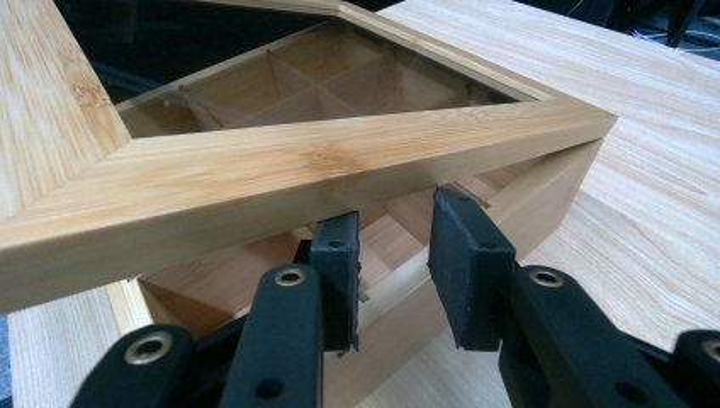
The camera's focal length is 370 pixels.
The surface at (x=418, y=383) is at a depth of 19 cm.
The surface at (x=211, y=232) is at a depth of 7 cm.
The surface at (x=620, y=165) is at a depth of 27 cm.
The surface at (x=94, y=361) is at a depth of 21 cm.
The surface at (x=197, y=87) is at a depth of 26 cm.
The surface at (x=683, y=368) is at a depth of 6 cm.
